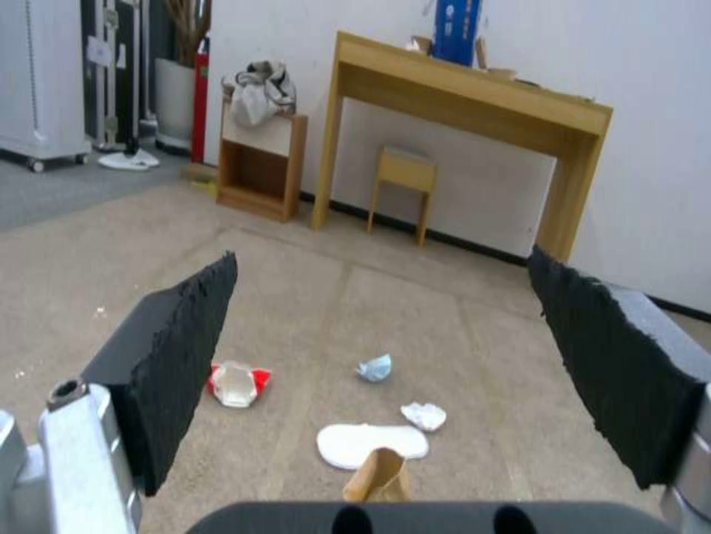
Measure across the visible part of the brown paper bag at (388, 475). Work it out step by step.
Real size ≈ 10.7 cm
Edges: (354, 475), (408, 475)
Size in the image = 408 - 354 = 54 px
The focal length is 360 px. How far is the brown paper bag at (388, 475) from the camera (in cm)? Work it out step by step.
Distance from the camera = focal length · real size / size in the image = 360 · 10.7 / 54 = 71.3 cm
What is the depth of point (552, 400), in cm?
118.6
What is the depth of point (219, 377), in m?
0.85
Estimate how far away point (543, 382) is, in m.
1.27
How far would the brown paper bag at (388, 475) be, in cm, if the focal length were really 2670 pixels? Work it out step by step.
Distance from the camera = focal length · real size / size in the image = 2670 · 10.7 / 54 = 529.1 cm
